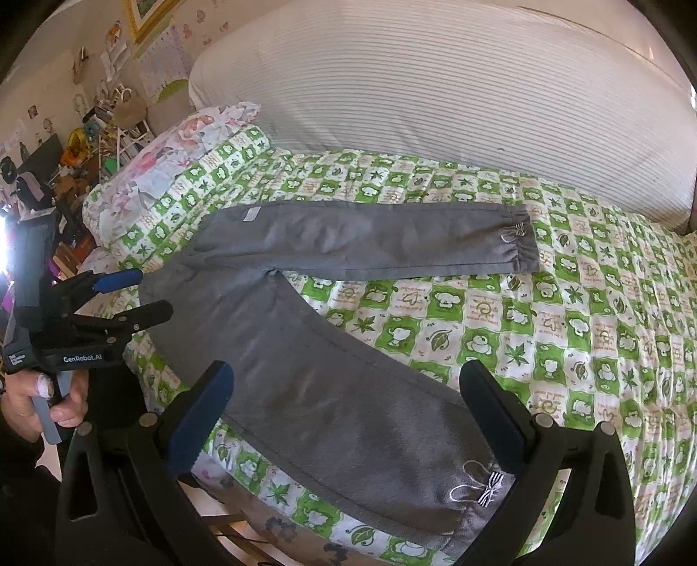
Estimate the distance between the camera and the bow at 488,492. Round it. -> 13 cm.
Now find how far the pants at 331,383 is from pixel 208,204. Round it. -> 47 cm.
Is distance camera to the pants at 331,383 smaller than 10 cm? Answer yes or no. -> No.
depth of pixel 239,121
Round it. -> 48 cm.
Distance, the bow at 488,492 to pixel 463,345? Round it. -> 14 cm.
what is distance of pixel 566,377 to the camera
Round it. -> 18 cm.
